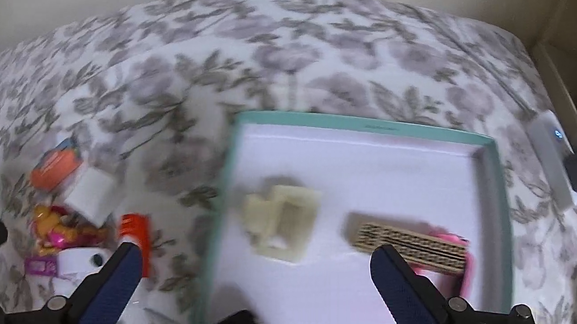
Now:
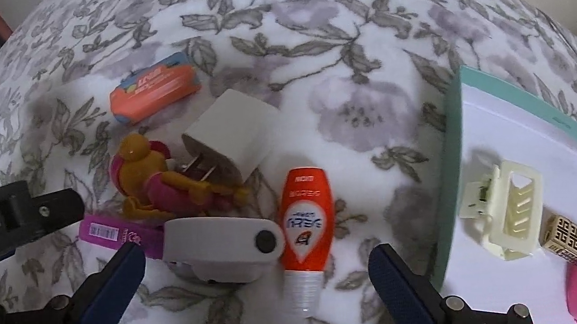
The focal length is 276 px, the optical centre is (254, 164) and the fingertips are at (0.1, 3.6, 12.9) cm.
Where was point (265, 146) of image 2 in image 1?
[111, 202]
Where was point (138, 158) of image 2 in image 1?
[46, 217]
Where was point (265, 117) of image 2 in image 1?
[105, 183]
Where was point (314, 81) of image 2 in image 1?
[147, 147]
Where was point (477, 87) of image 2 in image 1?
[267, 123]
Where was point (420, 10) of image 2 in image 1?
[245, 56]
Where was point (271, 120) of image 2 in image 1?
[111, 184]
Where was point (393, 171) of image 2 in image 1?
[194, 206]
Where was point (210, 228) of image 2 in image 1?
[72, 254]
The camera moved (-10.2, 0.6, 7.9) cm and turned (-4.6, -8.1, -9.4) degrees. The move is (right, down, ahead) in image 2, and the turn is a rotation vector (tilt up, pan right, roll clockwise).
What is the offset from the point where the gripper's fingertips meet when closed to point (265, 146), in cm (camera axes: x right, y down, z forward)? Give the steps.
Same point in image 1: (111, 202)
Lens distortion: too large to triangulate
Depth by eye ≈ 15.2 cm
Right of the camera = (x − centre x) × depth / focal length = (265 − 254) × 15.2 / 276 = 0.6 cm
Down from the camera = (y − centre y) × depth / focal length = (146 − 164) × 15.2 / 276 = -1.0 cm
Offset = (right, down, depth) − fingertips = (0.6, -1.0, 15.2) − (0.1, 3.6, 12.9) = (0.5, -4.6, 2.3) cm
Between the fingers? no
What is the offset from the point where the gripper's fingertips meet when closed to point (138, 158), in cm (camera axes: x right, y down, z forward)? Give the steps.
Same point in image 1: (46, 217)
Lens distortion: too large to triangulate
Depth by eye ≈ 14.1 cm
Right of the camera ≈ -6.3 cm
Down from the camera ≈ -0.3 cm
Offset = (right, down, depth) − fingertips = (-6.3, -0.3, 14.1) − (0.1, 3.6, 12.9) = (-6.4, -3.9, 1.2) cm
Between the fingers? no
